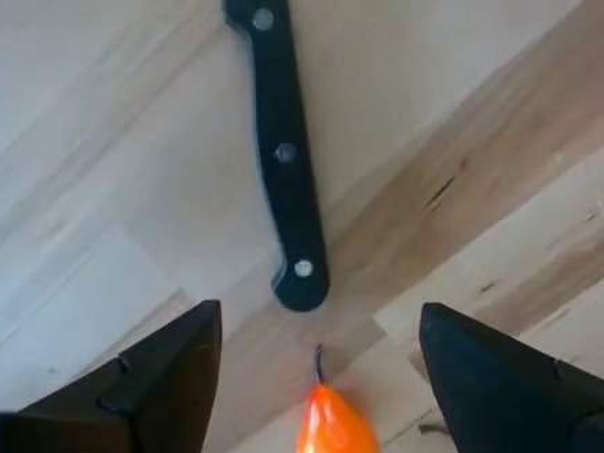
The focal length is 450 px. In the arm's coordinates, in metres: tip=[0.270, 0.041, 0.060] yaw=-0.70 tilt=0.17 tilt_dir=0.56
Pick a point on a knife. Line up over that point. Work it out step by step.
Knife: at (273, 39)
Going straight down, the gripper lands at: (302, 277)
Error right in the image ~ -0.010 m
Error up in the image ~ 0.078 m
Image right, in the arm's axes = (cos(yaw), sin(yaw)) = (cos(-0.70), sin(-0.70)) = (0.765, -0.644)
Image up, in the arm's axes = (-sin(yaw), cos(yaw)) = (0.644, 0.765)
Move = error right * image right + error up * image up = -0.010 * (0.765, -0.644) + 0.078 * (0.644, 0.765) = (0.043, 0.066) m
Target = tip + move = (0.270, 0.041) + (0.043, 0.066) = (0.313, 0.107) m
Distance to move = sqrt(0.043**2 + 0.066**2) = 0.079 m
Lined up to begin with (within 0.02 m)? 0.079 >= 0.02, so no
